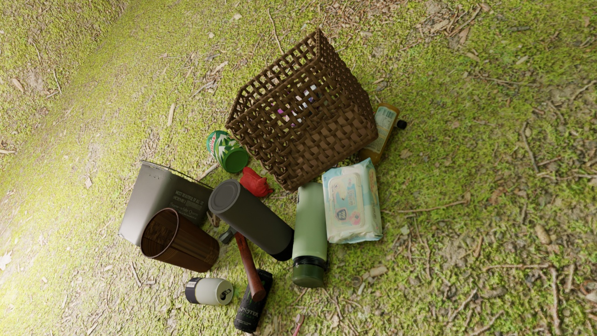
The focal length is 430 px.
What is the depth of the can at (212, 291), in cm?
104.9
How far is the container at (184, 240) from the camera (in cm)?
111.0
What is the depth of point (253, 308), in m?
0.941
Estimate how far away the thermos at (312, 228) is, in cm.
95.6
